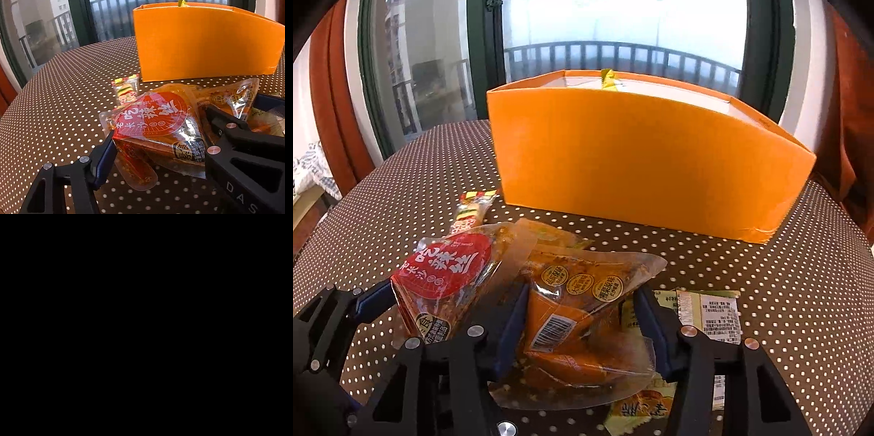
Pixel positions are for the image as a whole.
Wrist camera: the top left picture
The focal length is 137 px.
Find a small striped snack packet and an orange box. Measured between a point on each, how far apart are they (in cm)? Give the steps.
Small striped snack packet: pixel (126, 89), depth ≈ 19.5 cm
Orange box: pixel (207, 40), depth ≈ 18.1 cm
Gap across the image ≈ 13.9 cm
Depth gap = 19.5 - 18.1 = 1.4 cm
Total distance = √(gap across the image² + depth gap²) = √(13.9² + 1.4²) = 14.0 cm
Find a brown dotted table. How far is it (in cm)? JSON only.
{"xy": [56, 98], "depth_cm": 22.4}
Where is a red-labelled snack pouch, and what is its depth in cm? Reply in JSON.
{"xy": [154, 120], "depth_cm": 11.0}
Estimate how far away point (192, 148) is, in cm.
8.2
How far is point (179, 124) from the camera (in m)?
0.10
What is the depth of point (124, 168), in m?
0.10
